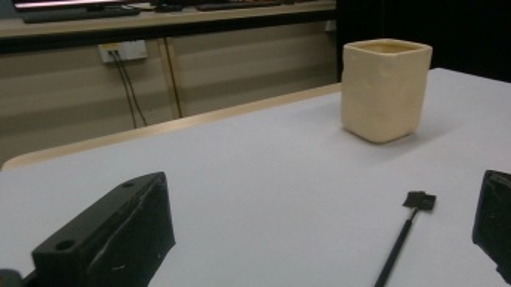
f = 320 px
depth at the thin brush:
0.23 m
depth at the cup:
0.36 m
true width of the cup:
0.10 m
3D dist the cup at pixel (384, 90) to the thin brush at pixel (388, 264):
0.20 m
